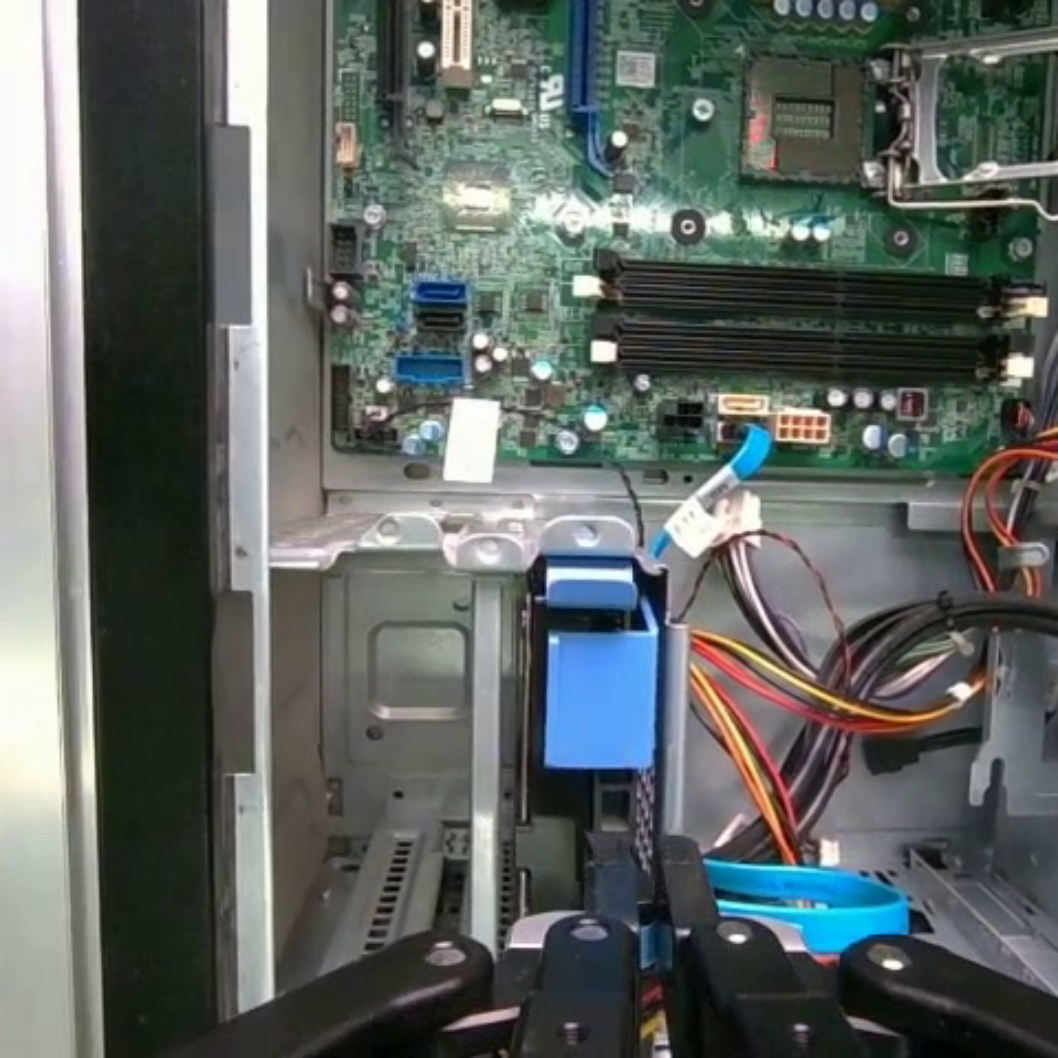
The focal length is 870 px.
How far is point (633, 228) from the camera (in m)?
0.301
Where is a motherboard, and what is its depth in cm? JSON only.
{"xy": [611, 221], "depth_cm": 30.0}
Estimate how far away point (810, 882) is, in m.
0.212
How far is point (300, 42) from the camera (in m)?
0.255
